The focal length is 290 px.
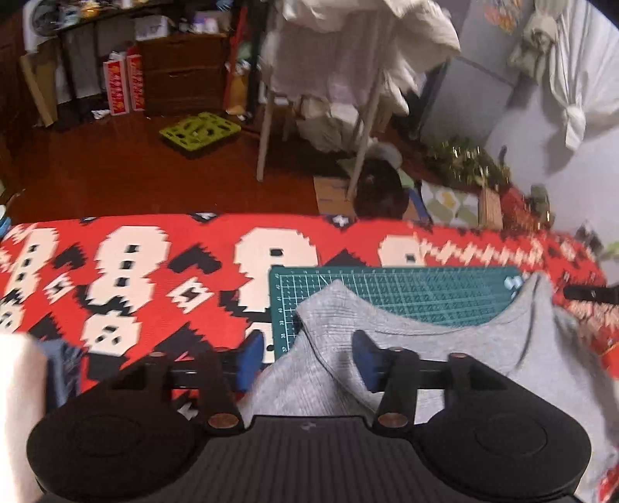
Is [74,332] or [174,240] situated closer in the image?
[74,332]

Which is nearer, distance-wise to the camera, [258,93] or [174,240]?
[174,240]

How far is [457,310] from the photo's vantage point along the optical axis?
0.238 meters

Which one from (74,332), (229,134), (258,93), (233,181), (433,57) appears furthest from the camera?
(258,93)

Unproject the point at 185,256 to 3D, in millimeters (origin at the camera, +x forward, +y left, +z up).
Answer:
(224, 103, 11)

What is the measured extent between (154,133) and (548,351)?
1.644m

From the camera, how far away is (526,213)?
3.617ft

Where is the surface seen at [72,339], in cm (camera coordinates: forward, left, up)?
(16.0, 18.1, -5.3)

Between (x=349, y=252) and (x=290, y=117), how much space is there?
1392mm

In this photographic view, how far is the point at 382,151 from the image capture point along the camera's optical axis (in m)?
1.130

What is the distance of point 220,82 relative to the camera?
4.075 ft

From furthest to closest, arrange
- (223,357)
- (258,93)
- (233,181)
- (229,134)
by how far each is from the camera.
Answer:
(258,93) → (229,134) → (233,181) → (223,357)

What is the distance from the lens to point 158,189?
0.972m

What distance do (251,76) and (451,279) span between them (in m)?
1.438

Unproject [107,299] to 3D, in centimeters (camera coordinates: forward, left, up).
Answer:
(18.6, 15.9, -2.3)

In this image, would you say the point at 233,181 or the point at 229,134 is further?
the point at 229,134

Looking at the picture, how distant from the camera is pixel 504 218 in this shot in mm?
1152

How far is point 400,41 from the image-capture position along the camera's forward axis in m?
0.609

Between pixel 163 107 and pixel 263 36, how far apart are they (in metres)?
0.687

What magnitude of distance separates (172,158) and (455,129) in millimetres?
1522

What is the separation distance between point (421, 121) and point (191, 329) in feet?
5.342

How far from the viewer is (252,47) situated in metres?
1.086

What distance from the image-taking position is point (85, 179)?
37.85 inches
